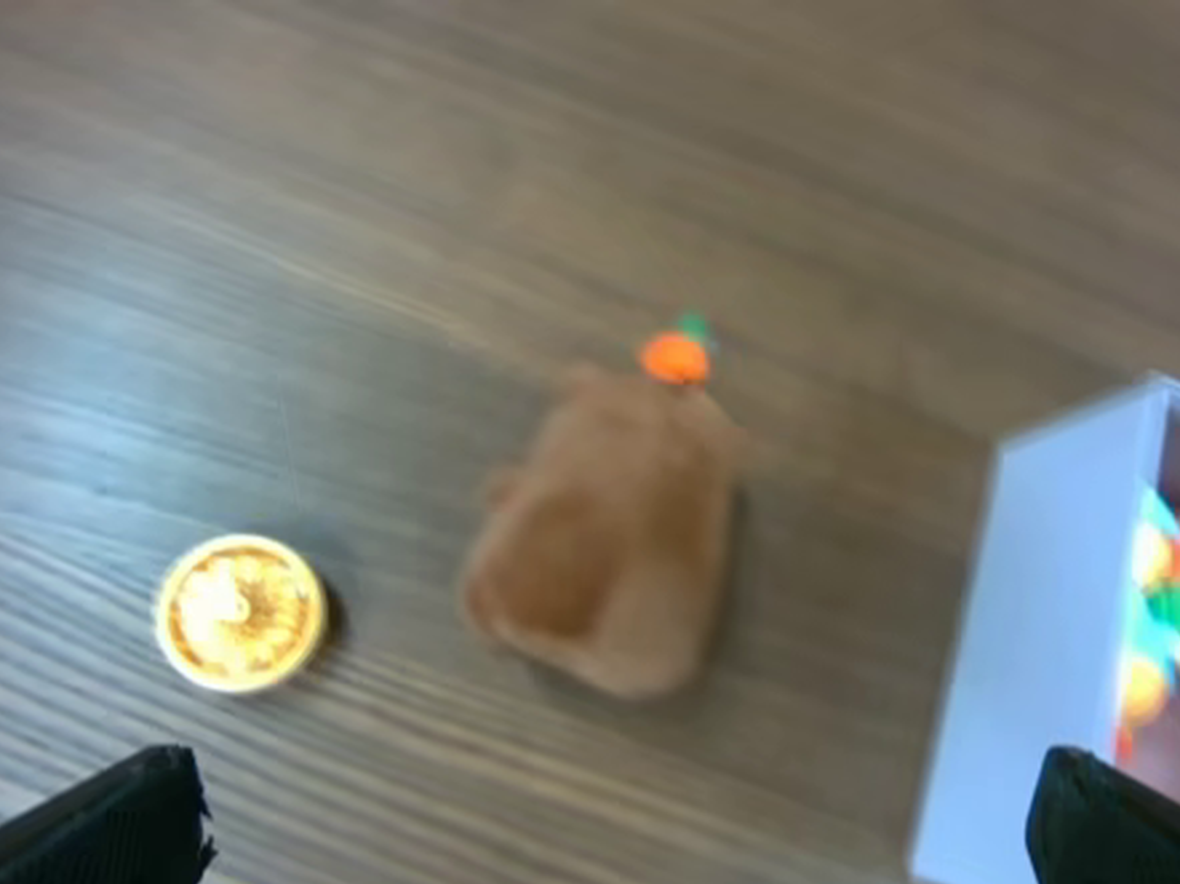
Suppose the yellow ridged disc is to be moved into the orange ball's column of the photo. Is the needed shift toward the right? Yes.
Which way does the orange ball slide in the picture if it's pulled toward the yellow ridged disc, right or left? Left.
